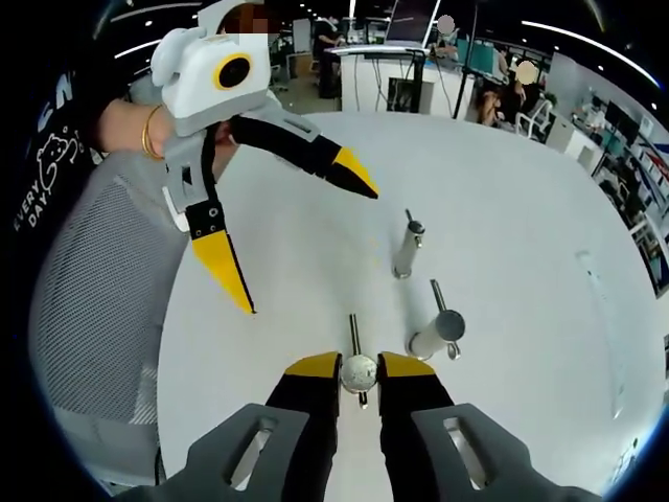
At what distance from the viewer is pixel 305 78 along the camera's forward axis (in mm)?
3309

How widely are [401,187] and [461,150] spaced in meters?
0.198

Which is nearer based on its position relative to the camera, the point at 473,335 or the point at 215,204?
the point at 215,204

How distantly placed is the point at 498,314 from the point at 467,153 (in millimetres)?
312

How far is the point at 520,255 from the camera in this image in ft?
0.691

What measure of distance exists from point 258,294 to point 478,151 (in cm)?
44.9

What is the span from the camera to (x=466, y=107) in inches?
58.00

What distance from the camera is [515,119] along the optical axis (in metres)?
1.378

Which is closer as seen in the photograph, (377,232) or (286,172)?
(377,232)

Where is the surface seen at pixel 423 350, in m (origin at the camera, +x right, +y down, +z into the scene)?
(0.052, 0.066, 0.137)

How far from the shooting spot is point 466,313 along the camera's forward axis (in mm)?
177

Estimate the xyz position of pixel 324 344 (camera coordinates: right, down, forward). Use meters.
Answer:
(-0.019, 0.071, 0.166)

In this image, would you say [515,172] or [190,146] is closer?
[190,146]

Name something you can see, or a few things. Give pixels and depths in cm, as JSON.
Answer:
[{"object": "thin cotter pin", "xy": [354, 333], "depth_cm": 17.0}]

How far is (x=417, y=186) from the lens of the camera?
0.901ft

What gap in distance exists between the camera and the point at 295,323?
17.6cm

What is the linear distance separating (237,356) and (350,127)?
0.422 meters

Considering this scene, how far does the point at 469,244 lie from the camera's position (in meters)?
0.221
